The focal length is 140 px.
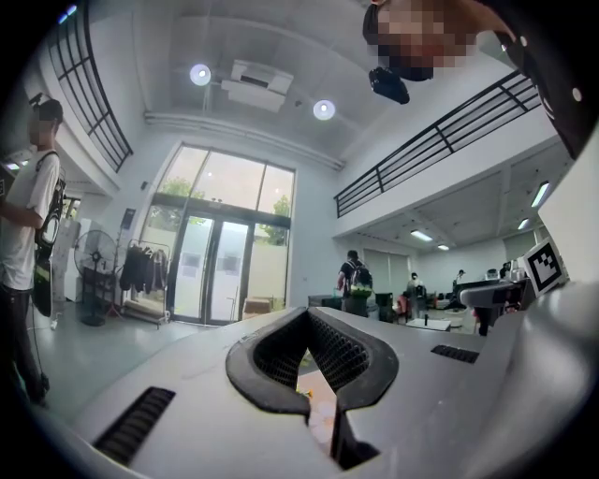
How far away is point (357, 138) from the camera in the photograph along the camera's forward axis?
10.983ft

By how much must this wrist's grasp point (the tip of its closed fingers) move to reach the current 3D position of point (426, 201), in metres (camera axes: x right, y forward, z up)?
(1.973, 1.722, 0.637)

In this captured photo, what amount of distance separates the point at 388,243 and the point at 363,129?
13.340 ft

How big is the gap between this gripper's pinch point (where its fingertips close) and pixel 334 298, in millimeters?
2771

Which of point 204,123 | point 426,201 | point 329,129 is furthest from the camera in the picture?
point 329,129

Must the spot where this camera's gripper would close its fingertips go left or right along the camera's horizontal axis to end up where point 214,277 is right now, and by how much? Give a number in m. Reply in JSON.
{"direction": "left", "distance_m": 1.900}

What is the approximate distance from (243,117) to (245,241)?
12.449 ft

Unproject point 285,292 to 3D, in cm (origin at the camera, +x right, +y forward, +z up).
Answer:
(-41.9, 317.9, -128.9)

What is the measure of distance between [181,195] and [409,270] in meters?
8.50

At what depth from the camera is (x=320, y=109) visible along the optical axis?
2.69 metres

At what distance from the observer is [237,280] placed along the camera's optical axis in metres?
2.85

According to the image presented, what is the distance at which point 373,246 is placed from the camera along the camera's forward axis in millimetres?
4582

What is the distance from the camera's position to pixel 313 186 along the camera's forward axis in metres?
4.05

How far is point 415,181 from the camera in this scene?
6.306ft

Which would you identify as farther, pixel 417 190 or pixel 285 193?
pixel 285 193

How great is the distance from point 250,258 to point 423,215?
4134 mm

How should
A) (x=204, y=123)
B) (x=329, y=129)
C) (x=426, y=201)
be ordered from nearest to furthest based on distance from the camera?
(x=426, y=201) < (x=204, y=123) < (x=329, y=129)

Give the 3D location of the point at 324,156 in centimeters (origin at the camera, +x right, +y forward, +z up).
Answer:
(61.5, 389.3, 243.7)

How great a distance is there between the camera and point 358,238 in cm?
434.0

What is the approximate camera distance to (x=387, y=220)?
3174 mm

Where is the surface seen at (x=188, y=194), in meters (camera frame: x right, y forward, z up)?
(-2.725, 2.730, 1.032)

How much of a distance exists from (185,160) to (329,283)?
509.2 centimetres

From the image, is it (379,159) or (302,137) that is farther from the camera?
(302,137)

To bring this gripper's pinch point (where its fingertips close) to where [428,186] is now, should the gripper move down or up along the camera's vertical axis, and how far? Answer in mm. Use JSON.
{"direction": "up", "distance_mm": 852}

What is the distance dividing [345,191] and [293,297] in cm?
310.7

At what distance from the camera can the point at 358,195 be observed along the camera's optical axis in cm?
342.3

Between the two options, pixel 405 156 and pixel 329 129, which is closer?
pixel 405 156
